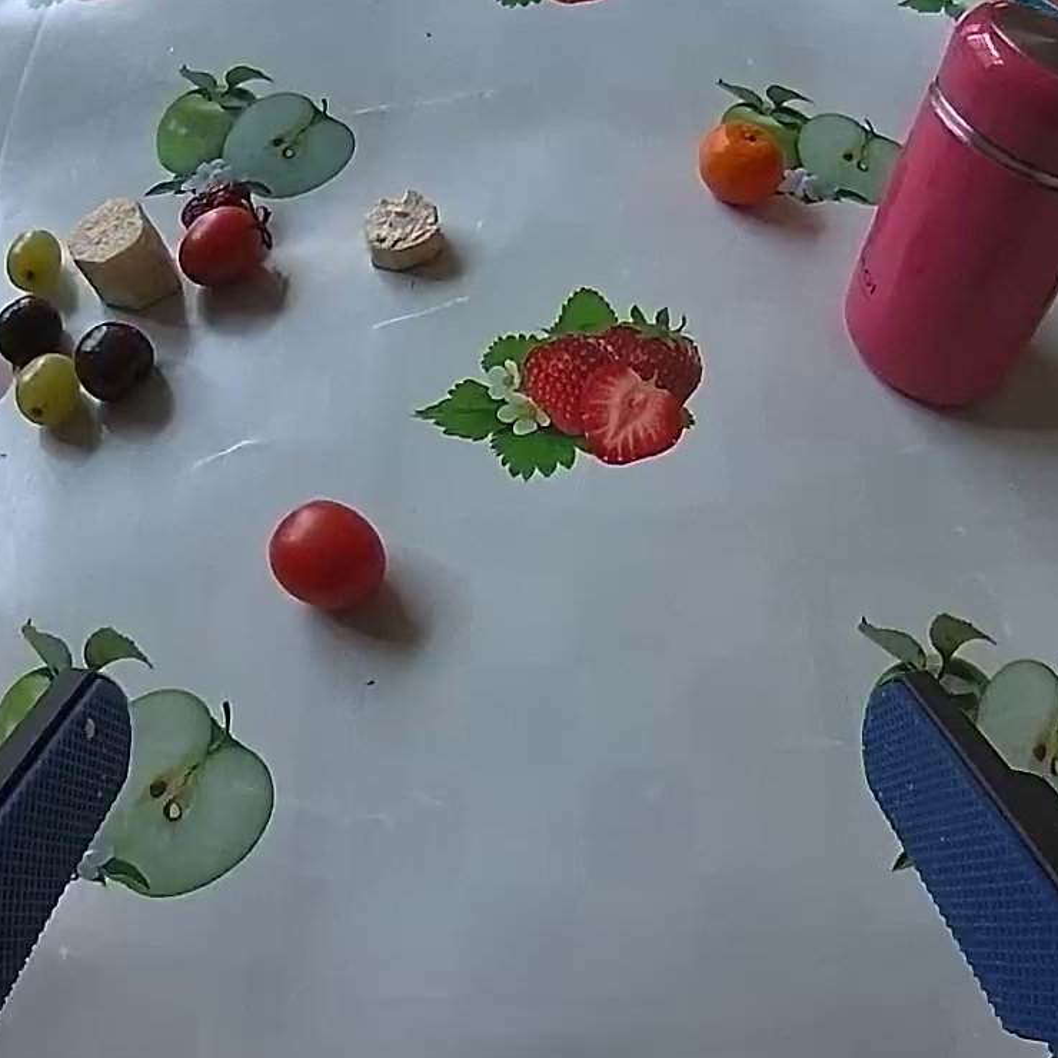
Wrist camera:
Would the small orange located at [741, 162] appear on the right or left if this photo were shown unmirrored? Right
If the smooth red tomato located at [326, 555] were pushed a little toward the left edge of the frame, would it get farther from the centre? Yes
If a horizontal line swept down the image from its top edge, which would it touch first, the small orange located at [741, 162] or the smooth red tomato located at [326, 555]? The small orange
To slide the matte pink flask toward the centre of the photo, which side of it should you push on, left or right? Right
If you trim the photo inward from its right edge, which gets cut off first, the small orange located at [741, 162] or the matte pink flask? The matte pink flask
